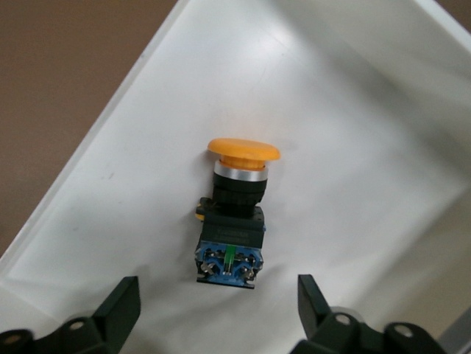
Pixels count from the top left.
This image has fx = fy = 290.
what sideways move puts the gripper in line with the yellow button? 1.3 centimetres right
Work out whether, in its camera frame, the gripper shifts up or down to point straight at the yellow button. up
